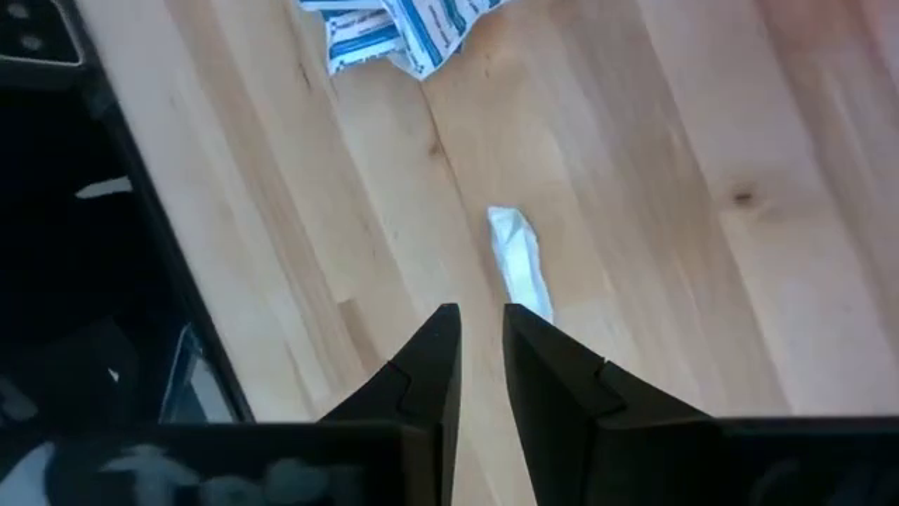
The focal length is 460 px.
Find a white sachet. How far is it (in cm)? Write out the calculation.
Position in the image: (516, 250)
Opposite edges: (499, 270), (540, 259)
Size in the image = sqrt((540 - 499)^2 + (270 - 259)^2) = 42 px
Actual size: about 1.7 cm
Distance from the camera = focal length * actual size / size in the image = 460 * 1.7 / 42 = 18.6 cm
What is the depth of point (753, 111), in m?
0.152
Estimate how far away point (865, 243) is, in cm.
14.8
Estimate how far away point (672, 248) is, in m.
0.171
